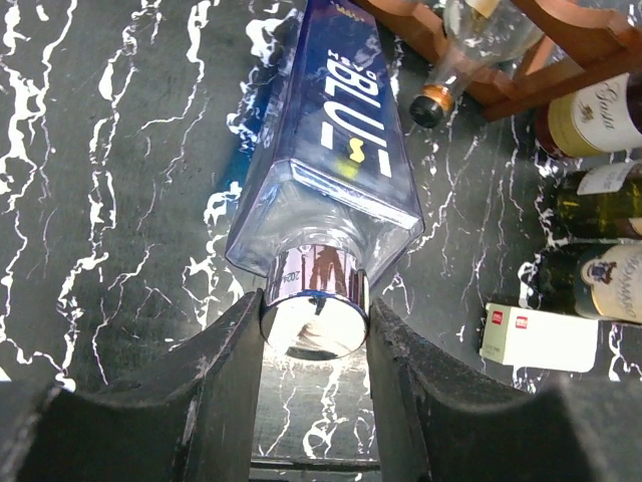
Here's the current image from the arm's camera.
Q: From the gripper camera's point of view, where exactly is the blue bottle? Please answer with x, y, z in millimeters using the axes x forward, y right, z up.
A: (144, 2, 7)
